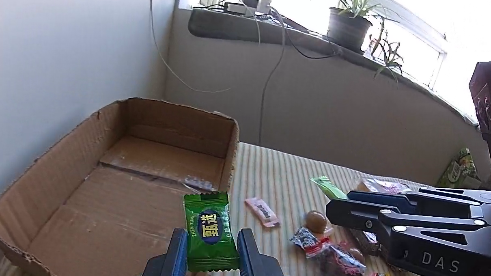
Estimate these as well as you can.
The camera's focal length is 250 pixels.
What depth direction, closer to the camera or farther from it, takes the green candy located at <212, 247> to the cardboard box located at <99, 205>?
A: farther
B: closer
A
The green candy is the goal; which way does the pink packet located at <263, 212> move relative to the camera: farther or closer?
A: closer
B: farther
A
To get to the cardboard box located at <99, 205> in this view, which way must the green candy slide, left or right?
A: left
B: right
A
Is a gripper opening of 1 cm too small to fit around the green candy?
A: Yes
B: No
A
